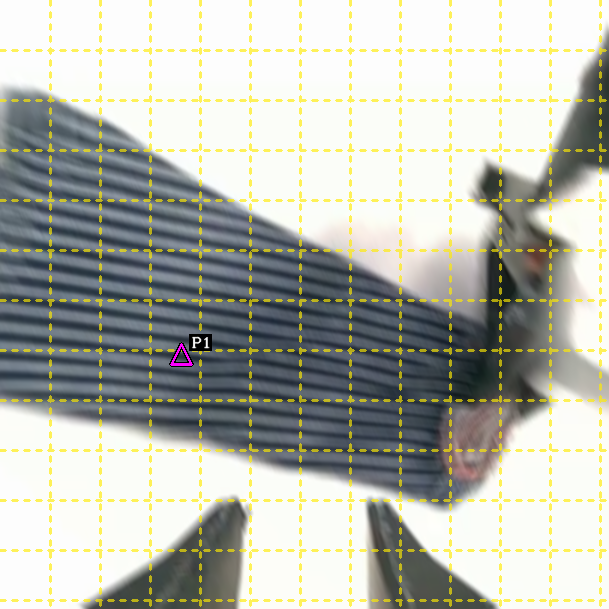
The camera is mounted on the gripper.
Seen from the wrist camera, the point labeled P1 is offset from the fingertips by six centimetres left.
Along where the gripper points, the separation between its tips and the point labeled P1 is eleven centimetres.
